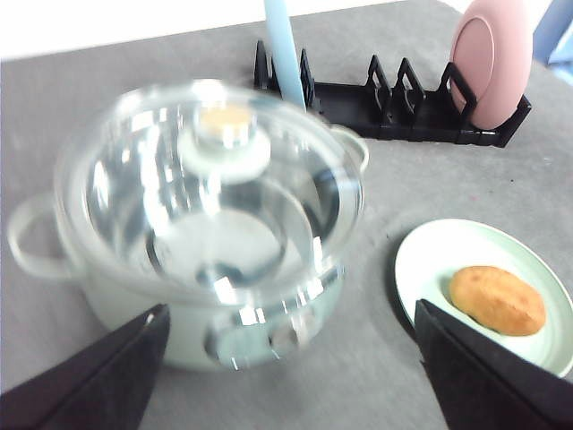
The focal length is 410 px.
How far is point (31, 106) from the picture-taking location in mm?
558

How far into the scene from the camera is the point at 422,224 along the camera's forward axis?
0.530 m

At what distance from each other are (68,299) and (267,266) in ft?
0.632

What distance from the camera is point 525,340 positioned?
1.437 ft

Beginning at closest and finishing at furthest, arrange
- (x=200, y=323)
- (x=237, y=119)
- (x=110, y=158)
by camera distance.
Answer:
1. (x=200, y=323)
2. (x=237, y=119)
3. (x=110, y=158)

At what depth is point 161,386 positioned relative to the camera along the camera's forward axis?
0.353 m

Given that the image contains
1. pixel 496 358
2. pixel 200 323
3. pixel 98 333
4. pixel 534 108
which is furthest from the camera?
pixel 534 108

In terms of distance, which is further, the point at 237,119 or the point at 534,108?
the point at 534,108

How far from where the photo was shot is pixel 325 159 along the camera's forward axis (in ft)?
1.293

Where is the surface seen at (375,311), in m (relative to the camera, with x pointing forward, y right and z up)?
(0.434, 0.083, -0.103)

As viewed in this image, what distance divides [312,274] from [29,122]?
0.468m

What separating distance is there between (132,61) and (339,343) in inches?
21.79

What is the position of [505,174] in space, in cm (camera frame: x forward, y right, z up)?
(62.6, 31.7, 6.1)

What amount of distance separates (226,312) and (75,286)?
219 millimetres

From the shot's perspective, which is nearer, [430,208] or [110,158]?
[110,158]

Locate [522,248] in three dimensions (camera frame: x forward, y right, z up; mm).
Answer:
(502, 275, -42)

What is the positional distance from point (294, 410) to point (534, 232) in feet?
1.342

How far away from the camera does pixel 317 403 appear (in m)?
0.363

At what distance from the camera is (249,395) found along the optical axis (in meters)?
0.358

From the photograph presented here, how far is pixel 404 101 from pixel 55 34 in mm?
560

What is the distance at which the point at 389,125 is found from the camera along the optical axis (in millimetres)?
624

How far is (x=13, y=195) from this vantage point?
1.512ft

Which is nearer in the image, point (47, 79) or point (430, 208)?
point (430, 208)
